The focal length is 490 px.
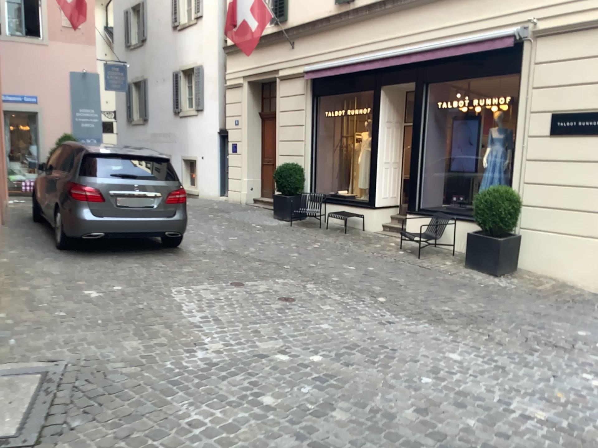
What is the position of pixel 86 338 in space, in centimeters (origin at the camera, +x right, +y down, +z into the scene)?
(-153, 84, 363)

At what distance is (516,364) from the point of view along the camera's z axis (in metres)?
3.89

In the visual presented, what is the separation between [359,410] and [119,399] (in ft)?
4.45

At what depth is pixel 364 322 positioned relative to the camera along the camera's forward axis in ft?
15.2

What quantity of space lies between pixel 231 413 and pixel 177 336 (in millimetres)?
1297

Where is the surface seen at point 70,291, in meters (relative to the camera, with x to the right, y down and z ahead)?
(-2.18, 0.66, 4.80)

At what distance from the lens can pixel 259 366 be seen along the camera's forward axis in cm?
336

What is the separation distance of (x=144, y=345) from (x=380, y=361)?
173 cm

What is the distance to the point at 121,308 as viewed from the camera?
444 centimetres

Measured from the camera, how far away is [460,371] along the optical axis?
361 centimetres

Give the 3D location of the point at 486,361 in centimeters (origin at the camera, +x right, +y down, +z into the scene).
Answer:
(150, 108, 387)

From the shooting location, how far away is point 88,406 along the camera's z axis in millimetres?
2641

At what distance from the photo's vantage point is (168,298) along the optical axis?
486 cm

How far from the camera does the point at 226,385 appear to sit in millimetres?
3021

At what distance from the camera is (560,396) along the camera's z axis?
3.32 metres
